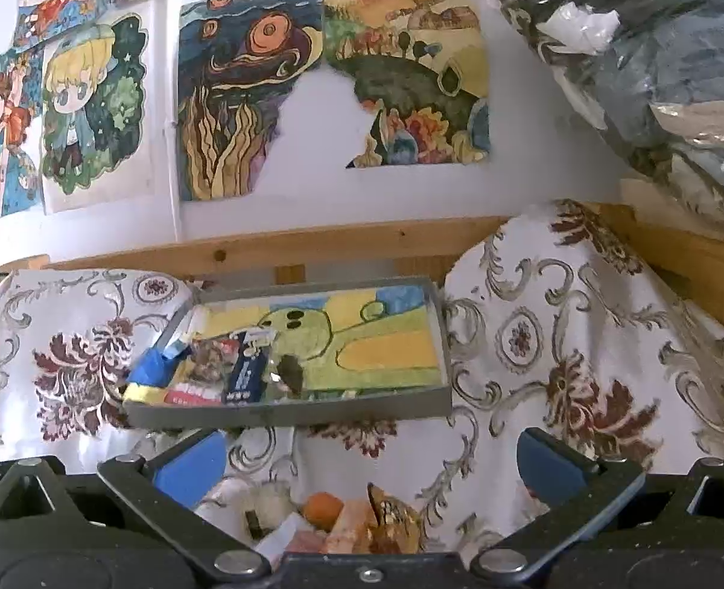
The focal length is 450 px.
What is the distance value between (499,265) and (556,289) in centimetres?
12.3

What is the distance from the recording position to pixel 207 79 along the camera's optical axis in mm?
682

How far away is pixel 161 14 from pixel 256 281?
0.535m

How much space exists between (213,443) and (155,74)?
0.784m

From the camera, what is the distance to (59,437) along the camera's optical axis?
15.86 inches

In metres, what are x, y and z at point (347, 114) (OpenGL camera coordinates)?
(-0.024, 0.295, -0.700)

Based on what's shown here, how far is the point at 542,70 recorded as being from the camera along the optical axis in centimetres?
66.9

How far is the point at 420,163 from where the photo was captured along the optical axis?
0.719 meters

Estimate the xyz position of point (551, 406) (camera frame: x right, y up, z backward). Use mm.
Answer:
(164, -95, -359)

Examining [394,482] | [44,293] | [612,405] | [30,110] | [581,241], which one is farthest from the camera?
[30,110]

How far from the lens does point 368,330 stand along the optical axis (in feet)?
1.894

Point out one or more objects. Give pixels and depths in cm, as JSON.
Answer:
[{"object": "grey tray", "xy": [442, 330], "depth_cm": 50.4}]

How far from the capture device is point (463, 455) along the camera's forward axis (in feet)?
1.302

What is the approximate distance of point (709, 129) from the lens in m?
0.326

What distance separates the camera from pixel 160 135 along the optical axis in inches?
27.71

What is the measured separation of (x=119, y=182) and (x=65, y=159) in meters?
0.143

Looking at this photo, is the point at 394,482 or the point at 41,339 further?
the point at 41,339
